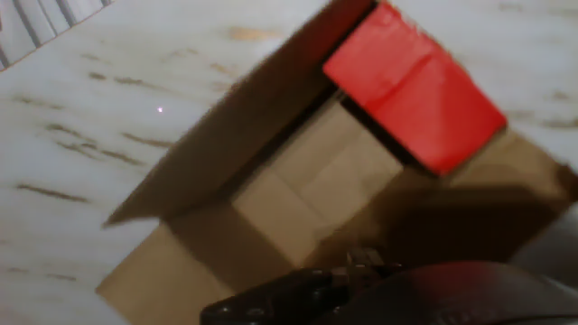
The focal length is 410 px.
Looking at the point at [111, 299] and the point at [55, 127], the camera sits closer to the point at [111, 299].
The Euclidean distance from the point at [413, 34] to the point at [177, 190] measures 190 millimetres.
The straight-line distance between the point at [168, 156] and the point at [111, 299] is 117 millimetres.
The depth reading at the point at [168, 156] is 227 millimetres.
